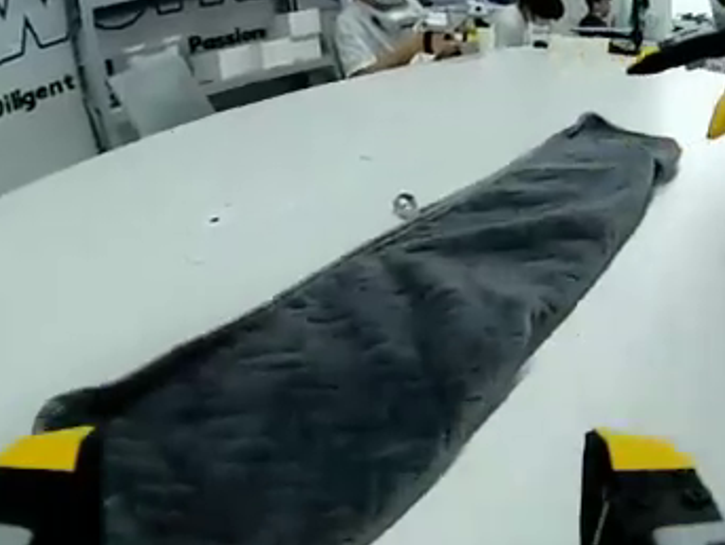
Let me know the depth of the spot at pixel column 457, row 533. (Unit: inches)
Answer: 6.4 in.
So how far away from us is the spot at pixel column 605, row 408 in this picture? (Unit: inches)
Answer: 7.9 in.
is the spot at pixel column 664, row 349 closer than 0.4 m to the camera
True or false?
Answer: True.
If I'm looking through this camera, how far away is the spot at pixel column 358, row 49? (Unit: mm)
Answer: 1639 mm.
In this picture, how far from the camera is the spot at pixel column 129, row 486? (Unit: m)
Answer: 0.160 m.
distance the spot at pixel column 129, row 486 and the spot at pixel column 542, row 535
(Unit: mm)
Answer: 177 mm.
